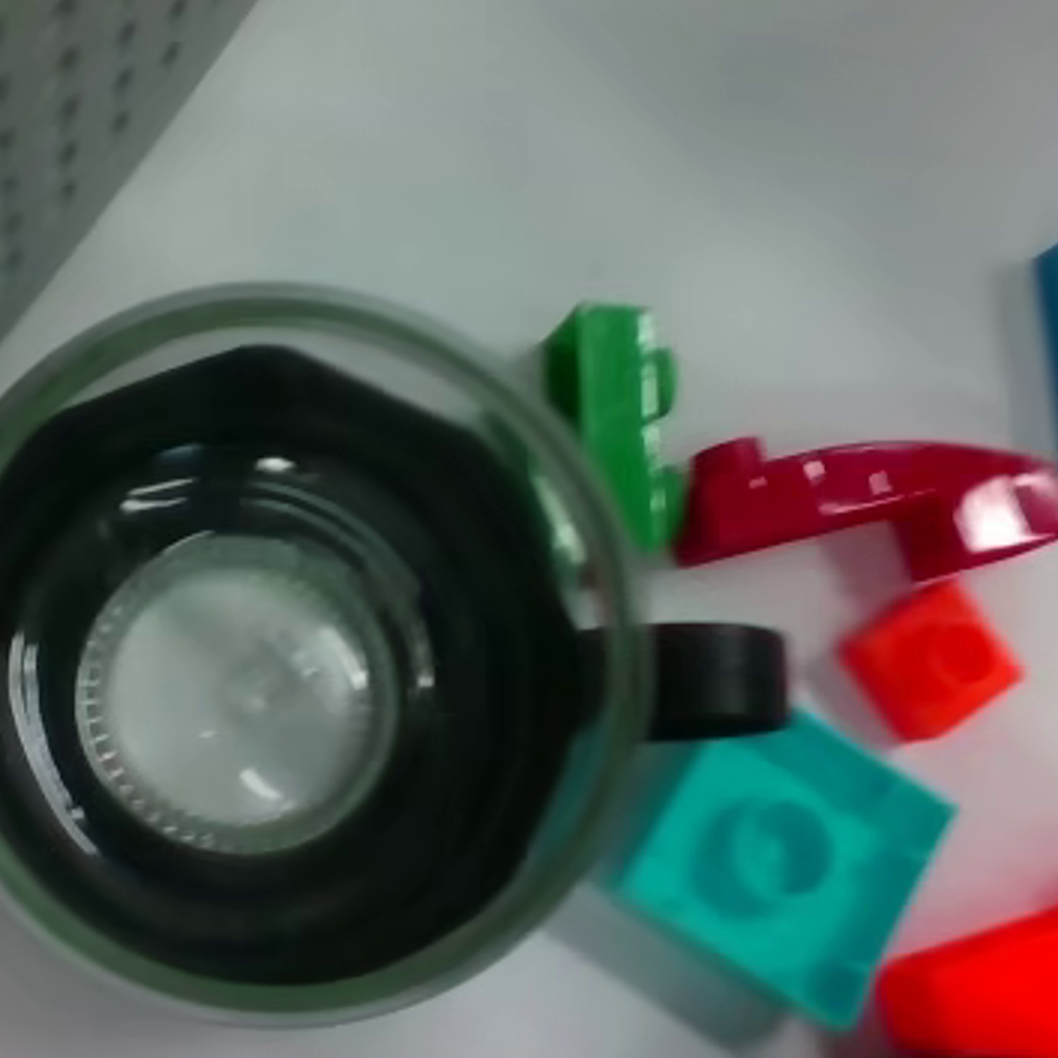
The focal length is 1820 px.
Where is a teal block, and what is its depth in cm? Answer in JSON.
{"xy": [786, 852], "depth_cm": 22.4}
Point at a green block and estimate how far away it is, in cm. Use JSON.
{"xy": [606, 370], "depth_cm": 22.9}
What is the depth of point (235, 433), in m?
0.213
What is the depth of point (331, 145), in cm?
24.2
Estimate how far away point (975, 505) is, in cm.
23.5
